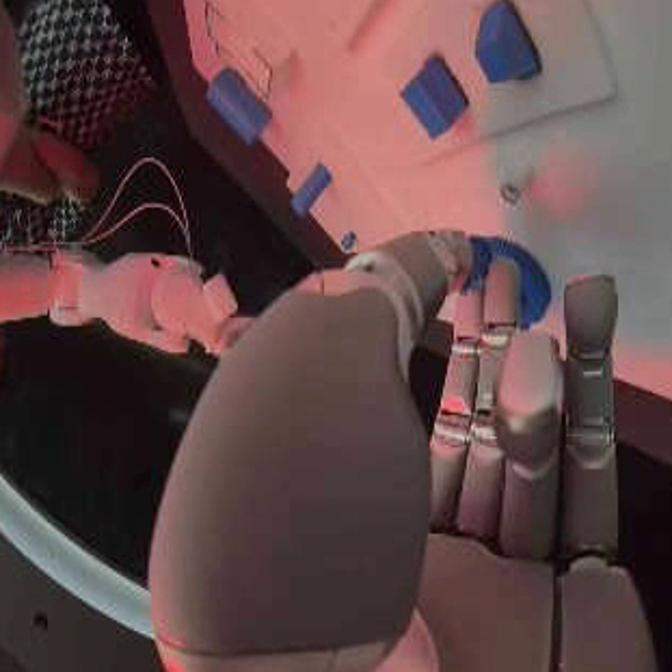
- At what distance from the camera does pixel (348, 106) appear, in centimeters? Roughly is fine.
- Looks like 16 cm.
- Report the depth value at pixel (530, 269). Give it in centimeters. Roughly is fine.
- Roughly 14 cm from the viewpoint.
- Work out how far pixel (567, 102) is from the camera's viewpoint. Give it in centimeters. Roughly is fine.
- 6 cm.
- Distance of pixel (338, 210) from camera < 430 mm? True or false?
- True.
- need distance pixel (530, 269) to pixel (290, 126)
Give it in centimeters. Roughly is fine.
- I get 22 cm.
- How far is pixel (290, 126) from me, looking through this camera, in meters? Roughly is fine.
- Close to 0.24 m.
